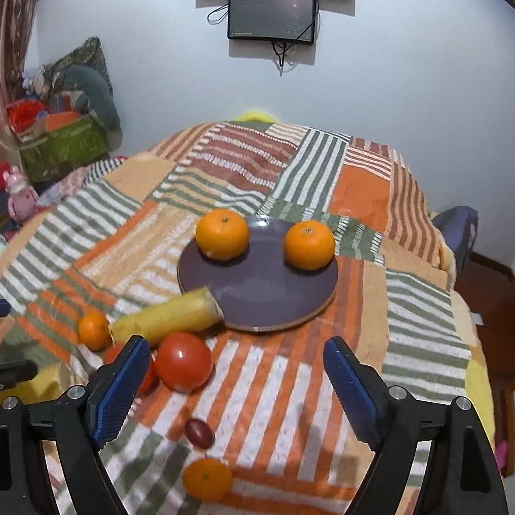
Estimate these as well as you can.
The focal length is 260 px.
**Question:** I'd like the distance from the camera to the small orange seen at [222, 231]. I need it in inches. A rough figure will do.
**Answer:** 12 inches

**Question:** 5.3 inches wide hole, the small orange seen at [222, 231] pass or not
**Answer:** yes

**Question:** I need the actual distance from the dark purple plate seen at [259, 292] to the small orange seen at [222, 231], not the on-screen one. I need it in inches. A rough figure will do.
**Answer:** 3 inches

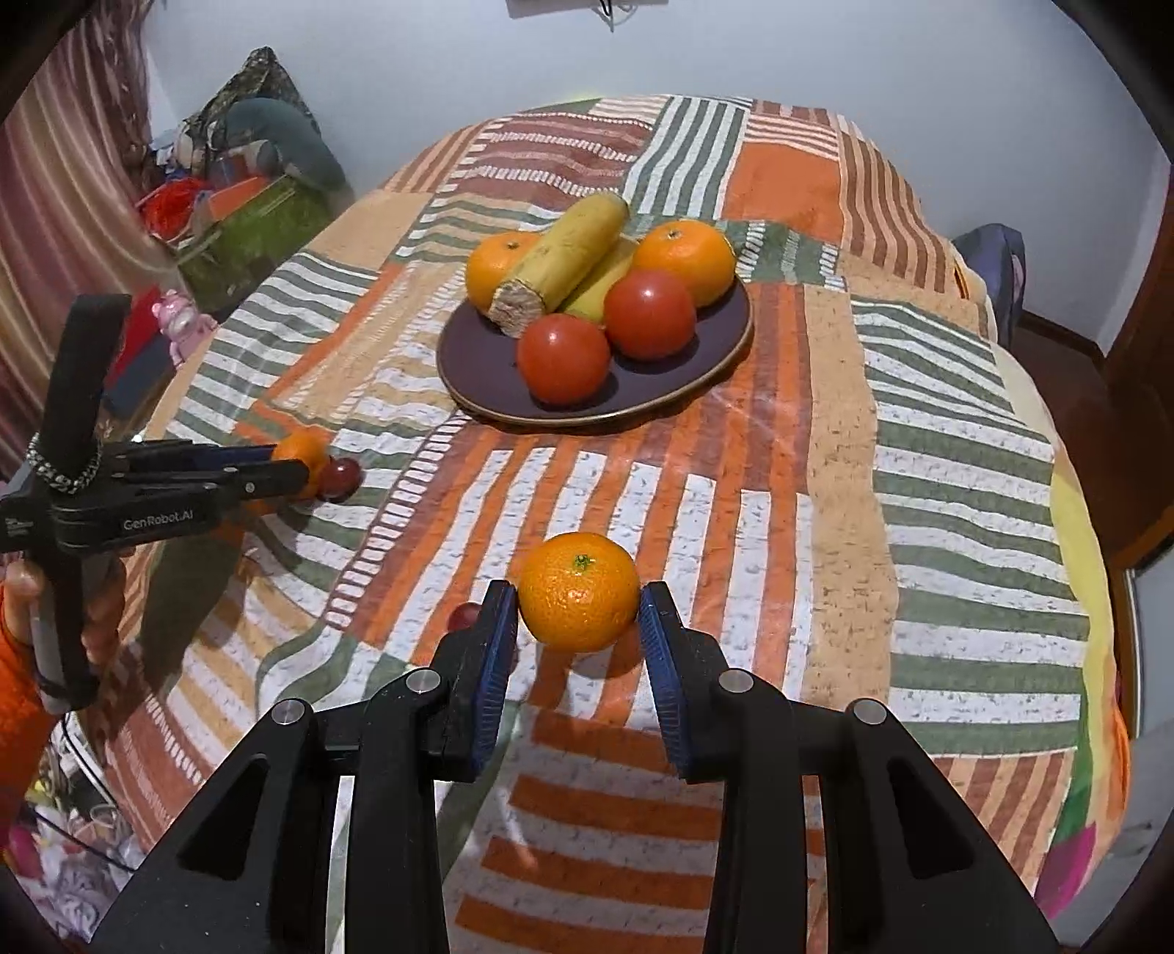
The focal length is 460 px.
**Question:** I'd like the distance from the camera to the small orange seen at [577, 584]. I need it in inches. A rough figure will do.
**Answer:** 4 inches

**Question:** I need the actual distance from the dark purple plate seen at [475, 356] to the small dark red fruit seen at [340, 478], not the on-screen one. I need it in inches. A rough figure will do.
**Answer:** 4 inches

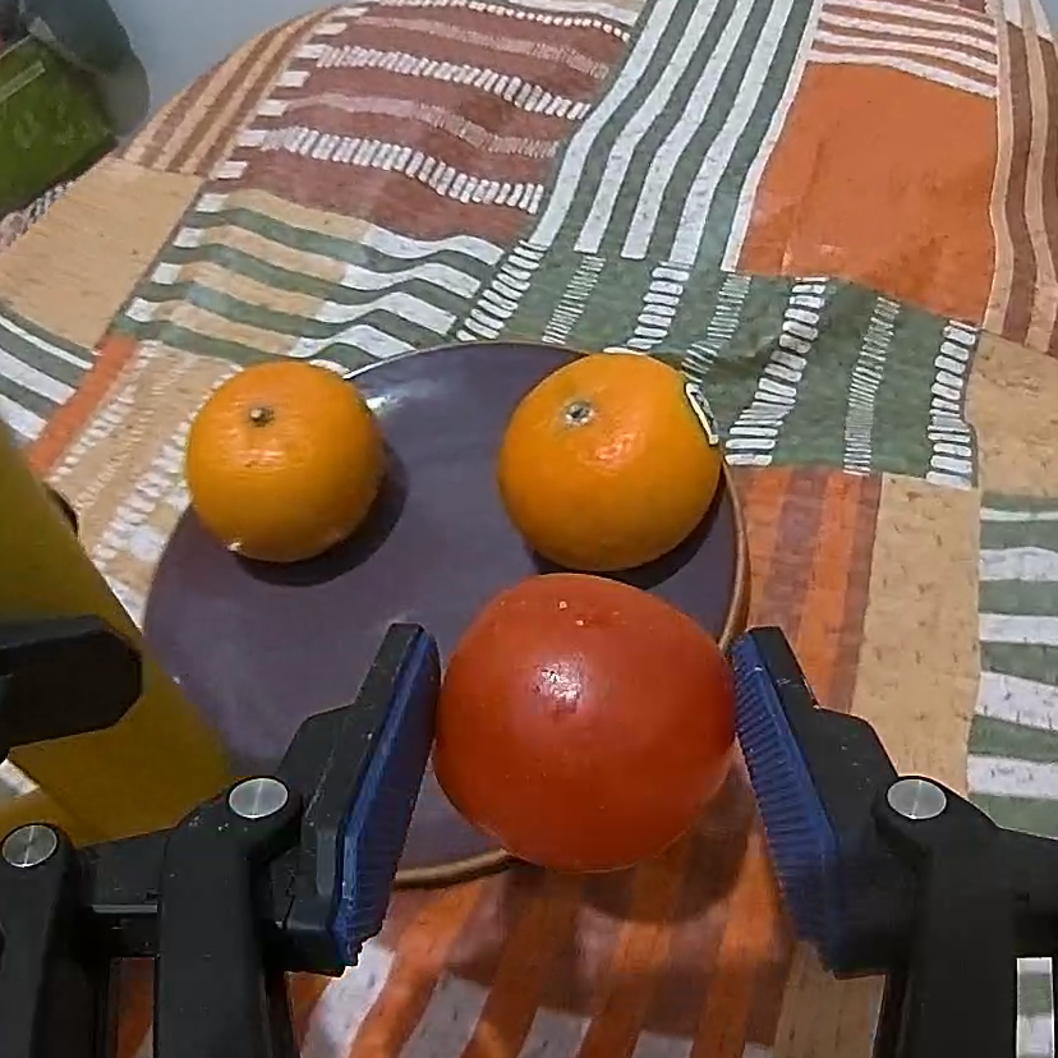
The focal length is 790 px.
**Question:** I'd like the distance from the camera to the dark purple plate seen at [271, 645]. I need it in inches. A rough figure will do.
**Answer:** 9 inches

**Question:** I need the actual distance from the striped patchwork blanket seen at [854, 189] to the small orange seen at [612, 460], not the on-screen one. I need it in inches. A rough figure will do.
**Answer:** 9 inches

